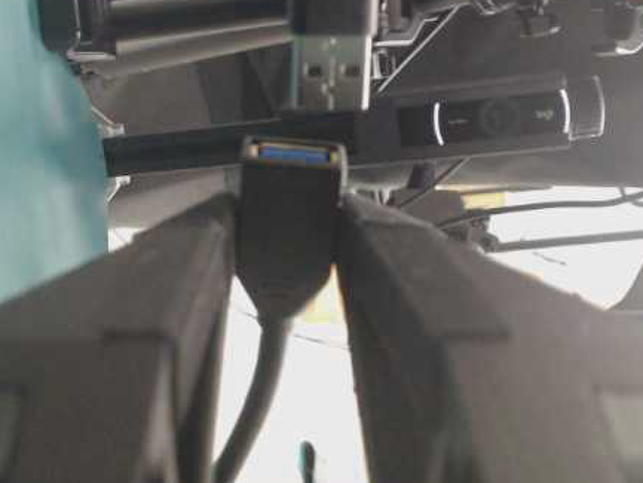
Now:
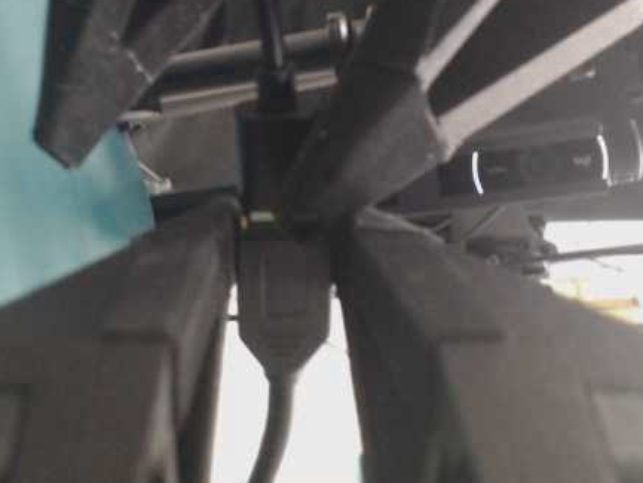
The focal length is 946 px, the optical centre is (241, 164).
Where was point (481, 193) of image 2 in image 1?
[443, 145]
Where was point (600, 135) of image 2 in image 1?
[563, 89]
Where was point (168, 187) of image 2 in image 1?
[121, 132]
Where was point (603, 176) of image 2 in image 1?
[565, 130]
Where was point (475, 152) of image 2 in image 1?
[438, 103]
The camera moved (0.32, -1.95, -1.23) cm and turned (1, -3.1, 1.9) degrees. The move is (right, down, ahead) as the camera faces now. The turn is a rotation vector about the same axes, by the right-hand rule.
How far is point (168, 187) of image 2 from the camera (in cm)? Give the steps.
Same point in image 1: (121, 132)
Lens distortion: small
With the camera's turn undone = (121, 132) rotated by (-1, 3.1, -1.9) degrees = (172, 152)
Parallax in y = 152 - 187 = -35 px
Pixels from centre = 152 - 164 = -12 px
Depth = (focal length * move down - pixels from centre * move ahead) / parallax = (946 * (-1.95) - (-12) * (-1.23)) / (-35) = (-1844.7 - 14.76) / (-35) = -1859.46 / (-35) = 53.1 cm
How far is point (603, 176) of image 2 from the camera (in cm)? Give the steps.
Same point in image 1: (565, 130)
Lens distortion: small
With the camera's turn undone = (565, 130) rotated by (-1, 3.1, -1.9) degrees = (622, 134)
Parallax in y = 134 - 176 = -42 px
Pixels from centre = 134 - 164 = -30 px
Depth = (focal length * move down - pixels from centre * move ahead) / parallax = (946 * (-1.95) - (-30) * (-1.23)) / (-42) = (-1844.7 - 36.9) / (-42) = -1881.6 / (-42) = 44.8 cm
